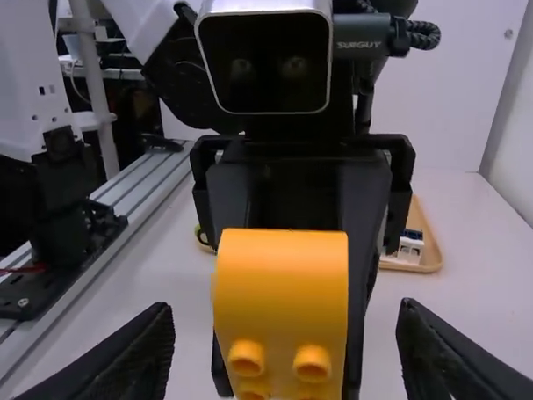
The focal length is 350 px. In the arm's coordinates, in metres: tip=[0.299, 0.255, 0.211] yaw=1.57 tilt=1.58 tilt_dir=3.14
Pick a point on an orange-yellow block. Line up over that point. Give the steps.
Orange-yellow block: pixel (279, 307)
Going straight down, the gripper lands at: (284, 319)
Offset right in the image ≈ -0.002 m
Offset up in the image ≈ -0.010 m (as if seen from straight overhead; perspective puts the point's pixel above the landing spot)
Image right, in the arm's axes = (cos(yaw), sin(yaw)) = (cos(1.57), sin(1.57)) = (0.001, 1.000)
Image up, in the arm's axes = (-sin(yaw), cos(yaw)) = (-1.000, 0.001)
Move = offset right × image right + offset up × image up = -0.002 × (0.001, 1.000) + (-0.010) × (-1.000, 0.001) = (0.010, -0.002) m
Target = tip + move = (0.299, 0.255) + (0.010, -0.002) = (0.309, 0.253) m
Length of the move = √(0.010² + (-0.002)²) = 0.010 m
Lined up before the move (within 0.02 m)? 0.010 < 0.02, so yes
